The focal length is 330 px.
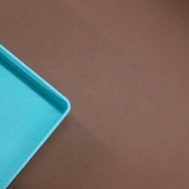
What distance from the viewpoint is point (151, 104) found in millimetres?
595

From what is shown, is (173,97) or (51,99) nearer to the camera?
(51,99)

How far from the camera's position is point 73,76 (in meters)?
0.587

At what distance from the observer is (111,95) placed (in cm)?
59.0

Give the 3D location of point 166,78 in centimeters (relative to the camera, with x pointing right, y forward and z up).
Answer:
(12.9, 60.1, 2.9)

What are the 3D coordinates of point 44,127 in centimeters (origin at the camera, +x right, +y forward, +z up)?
(-8.7, 57.0, -5.8)

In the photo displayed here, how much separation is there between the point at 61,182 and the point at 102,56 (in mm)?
233

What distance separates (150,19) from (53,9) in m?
0.173

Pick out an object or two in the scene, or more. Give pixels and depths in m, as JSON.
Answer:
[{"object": "bin", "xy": [32, 79], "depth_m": 0.527}]

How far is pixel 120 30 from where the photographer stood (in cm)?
60.0

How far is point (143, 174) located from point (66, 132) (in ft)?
0.516

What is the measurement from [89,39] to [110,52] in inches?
1.76

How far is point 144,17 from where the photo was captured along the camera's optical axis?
0.606 metres

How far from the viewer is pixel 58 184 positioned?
570 millimetres

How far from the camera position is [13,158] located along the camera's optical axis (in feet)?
1.838

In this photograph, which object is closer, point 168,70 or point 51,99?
point 51,99

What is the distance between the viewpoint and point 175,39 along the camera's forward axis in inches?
23.95
